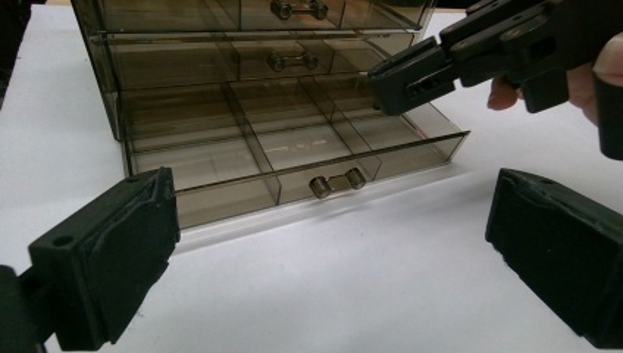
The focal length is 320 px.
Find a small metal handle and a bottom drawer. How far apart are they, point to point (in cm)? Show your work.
Small metal handle: at (340, 183), depth ≈ 19.6 cm
Bottom drawer: at (253, 140), depth ≈ 21.4 cm
Gap across the image ≈ 6.3 cm
Depth gap = 21.4 - 19.6 = 1.8 cm
Total distance = sqrt(gap across the image^2 + depth gap^2) = sqrt(6.3^2 + 1.8^2) = 6.6 cm
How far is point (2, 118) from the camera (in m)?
0.208
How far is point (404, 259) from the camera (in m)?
0.183
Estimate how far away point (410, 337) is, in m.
0.153
